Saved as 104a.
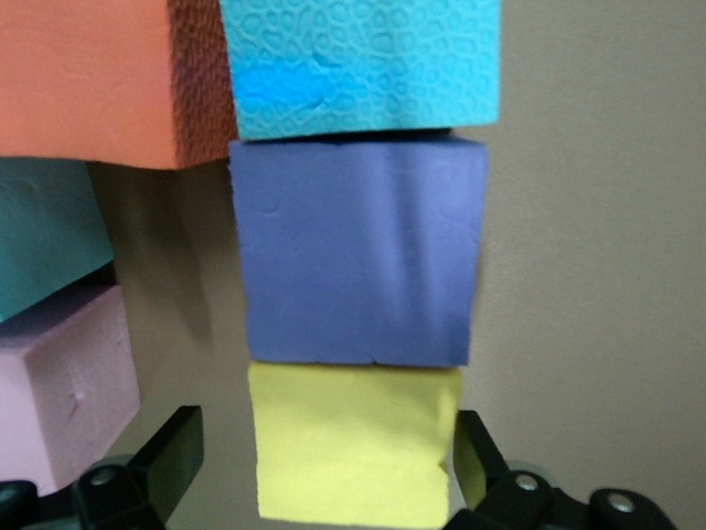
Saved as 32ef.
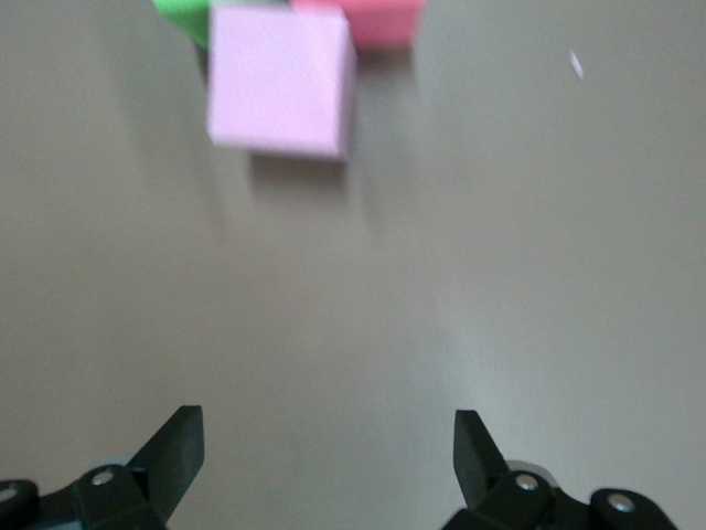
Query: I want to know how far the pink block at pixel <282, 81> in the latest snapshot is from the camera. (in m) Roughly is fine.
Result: 0.19
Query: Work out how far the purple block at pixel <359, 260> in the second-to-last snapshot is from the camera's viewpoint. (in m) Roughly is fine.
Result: 0.11
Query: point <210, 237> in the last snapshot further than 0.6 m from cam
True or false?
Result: False.
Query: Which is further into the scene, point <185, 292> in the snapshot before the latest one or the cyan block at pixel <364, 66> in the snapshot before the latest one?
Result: point <185, 292> in the snapshot before the latest one
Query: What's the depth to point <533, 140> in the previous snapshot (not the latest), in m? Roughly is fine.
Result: 0.15
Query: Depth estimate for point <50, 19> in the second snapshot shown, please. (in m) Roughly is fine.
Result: 0.25
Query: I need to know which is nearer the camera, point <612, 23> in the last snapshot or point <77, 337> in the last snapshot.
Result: point <612, 23> in the last snapshot
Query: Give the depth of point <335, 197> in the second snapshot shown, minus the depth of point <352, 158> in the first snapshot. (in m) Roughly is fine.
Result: 0.16
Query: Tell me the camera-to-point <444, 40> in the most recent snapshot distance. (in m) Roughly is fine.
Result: 0.24
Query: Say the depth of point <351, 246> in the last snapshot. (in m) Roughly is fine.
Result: 0.27
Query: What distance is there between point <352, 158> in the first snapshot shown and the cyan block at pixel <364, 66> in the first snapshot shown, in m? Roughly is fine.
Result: 0.02
